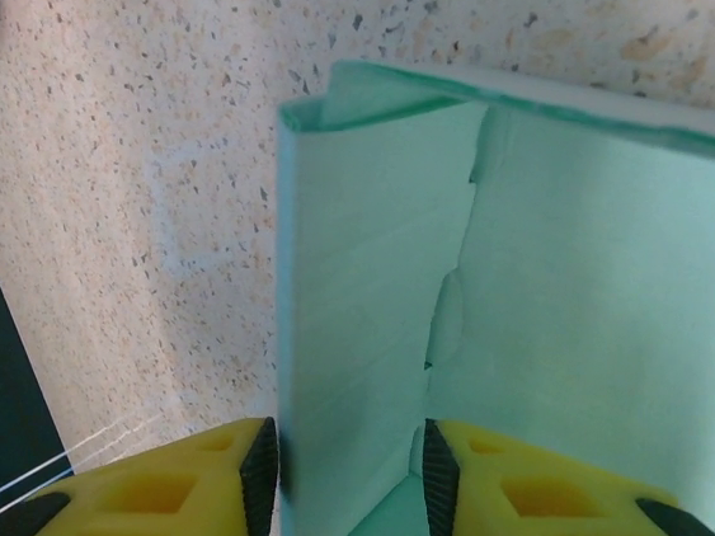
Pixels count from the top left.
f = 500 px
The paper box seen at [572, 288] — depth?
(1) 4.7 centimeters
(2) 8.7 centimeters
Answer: 2
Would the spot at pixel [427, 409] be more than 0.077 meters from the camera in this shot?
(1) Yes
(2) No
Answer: 1
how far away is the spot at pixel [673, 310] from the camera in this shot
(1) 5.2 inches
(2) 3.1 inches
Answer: 2
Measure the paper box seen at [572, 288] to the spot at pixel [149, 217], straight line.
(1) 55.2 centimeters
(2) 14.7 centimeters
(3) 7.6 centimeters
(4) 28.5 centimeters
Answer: 2
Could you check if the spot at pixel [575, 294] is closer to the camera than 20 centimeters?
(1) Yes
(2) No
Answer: 1
